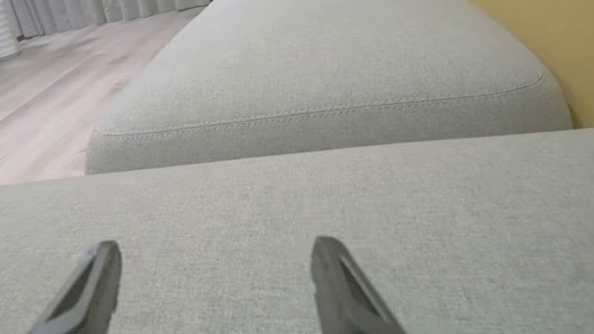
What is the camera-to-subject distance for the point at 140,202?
299 millimetres

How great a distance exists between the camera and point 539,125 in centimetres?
53.1

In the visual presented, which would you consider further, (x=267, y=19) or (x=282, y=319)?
(x=267, y=19)

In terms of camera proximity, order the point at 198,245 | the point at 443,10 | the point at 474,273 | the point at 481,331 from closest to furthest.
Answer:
1. the point at 481,331
2. the point at 474,273
3. the point at 198,245
4. the point at 443,10

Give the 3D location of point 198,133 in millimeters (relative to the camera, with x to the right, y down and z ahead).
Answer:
(-113, -39, 542)

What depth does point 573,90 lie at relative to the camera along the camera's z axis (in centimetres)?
56.8

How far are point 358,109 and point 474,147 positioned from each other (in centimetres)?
20.0

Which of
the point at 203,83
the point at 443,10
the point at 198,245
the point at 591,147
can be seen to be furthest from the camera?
the point at 443,10

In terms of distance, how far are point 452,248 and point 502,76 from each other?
0.37 meters

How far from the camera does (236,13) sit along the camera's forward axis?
0.91 metres

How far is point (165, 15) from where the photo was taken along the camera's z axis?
3.47 meters

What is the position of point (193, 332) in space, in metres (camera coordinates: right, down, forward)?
(-0.042, 0.067, 0.184)

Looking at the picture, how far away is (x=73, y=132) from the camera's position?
5.097ft

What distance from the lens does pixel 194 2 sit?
3.62 m

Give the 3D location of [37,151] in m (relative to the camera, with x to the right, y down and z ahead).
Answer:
(-0.844, -0.057, 1.444)

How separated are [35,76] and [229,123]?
2.33m

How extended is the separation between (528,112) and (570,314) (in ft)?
1.25

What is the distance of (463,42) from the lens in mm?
615

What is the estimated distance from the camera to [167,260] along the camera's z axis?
0.23 m

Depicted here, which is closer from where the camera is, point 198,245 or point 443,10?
point 198,245

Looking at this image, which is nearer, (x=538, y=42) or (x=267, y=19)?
(x=538, y=42)

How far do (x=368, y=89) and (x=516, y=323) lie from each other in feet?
1.26

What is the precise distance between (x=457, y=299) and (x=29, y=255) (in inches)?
8.68
